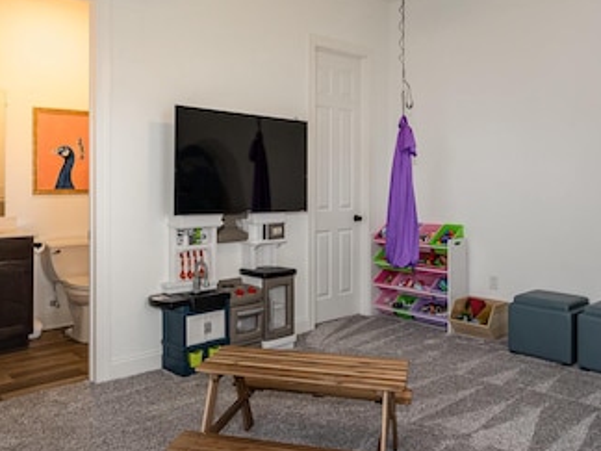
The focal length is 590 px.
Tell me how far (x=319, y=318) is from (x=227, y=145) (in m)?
1.89

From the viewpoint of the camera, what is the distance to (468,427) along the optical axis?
3134 millimetres

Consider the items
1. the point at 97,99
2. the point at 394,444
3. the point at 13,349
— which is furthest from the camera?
the point at 13,349

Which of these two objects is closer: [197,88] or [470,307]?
[197,88]

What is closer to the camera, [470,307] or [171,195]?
[171,195]

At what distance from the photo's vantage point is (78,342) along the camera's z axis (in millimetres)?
4649

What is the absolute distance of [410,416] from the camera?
3.25 meters

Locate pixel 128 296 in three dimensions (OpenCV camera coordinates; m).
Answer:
(-1.13, 0.45, 3.86)

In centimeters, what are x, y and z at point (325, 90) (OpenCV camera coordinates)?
(22, -122, 520)

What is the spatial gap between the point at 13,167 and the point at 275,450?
3.64m

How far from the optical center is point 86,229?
5.22m

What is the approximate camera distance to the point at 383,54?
554 cm

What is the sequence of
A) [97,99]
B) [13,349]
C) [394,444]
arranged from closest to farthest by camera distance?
1. [394,444]
2. [97,99]
3. [13,349]

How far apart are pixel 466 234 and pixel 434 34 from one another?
182 cm

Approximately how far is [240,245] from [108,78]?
1597mm

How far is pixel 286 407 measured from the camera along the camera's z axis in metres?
3.35

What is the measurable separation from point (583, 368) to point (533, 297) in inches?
21.5

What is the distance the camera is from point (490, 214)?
501 centimetres

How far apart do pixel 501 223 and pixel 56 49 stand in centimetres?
406

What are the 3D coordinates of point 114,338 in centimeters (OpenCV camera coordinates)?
(-119, 71, 378)

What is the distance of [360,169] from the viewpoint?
5547 millimetres

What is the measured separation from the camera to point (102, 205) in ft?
12.1

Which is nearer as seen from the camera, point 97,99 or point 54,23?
point 97,99
